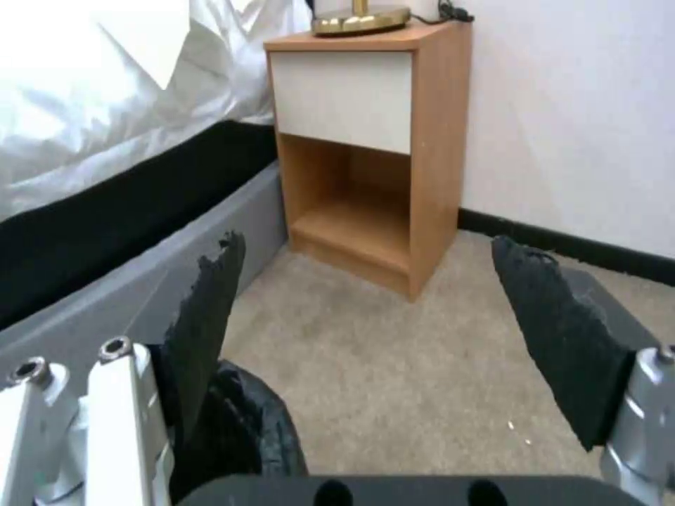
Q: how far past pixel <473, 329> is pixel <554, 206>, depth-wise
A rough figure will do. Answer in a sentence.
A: The extra depth of pixel <554, 206> over pixel <473, 329> is 124 millimeters.
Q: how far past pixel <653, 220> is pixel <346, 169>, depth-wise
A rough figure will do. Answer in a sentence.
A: The extra depth of pixel <346, 169> over pixel <653, 220> is 385 millimeters.
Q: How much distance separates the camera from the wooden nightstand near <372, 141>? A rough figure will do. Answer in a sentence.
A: Looking through the camera, the wooden nightstand near <372, 141> is about 730 millimeters away.
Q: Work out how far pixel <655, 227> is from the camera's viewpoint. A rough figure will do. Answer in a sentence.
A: Along the camera's viewing axis, pixel <655, 227> is 760 millimeters out.
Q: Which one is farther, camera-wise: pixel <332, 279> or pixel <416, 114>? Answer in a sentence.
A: Between pixel <332, 279> and pixel <416, 114>, the more distant from the lens is pixel <332, 279>.
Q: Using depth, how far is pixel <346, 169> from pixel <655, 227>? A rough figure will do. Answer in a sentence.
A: Going straight from pixel <346, 169> to pixel <655, 227> covers 797 millimeters.
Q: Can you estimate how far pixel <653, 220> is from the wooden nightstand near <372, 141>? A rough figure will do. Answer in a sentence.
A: Pixel <653, 220> lies at a distance from the wooden nightstand near <372, 141> of about 641 millimeters.
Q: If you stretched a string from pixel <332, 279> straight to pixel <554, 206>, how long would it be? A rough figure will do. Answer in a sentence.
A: In the real scene, pixel <332, 279> and pixel <554, 206> are separated by 585 millimeters, point to point.
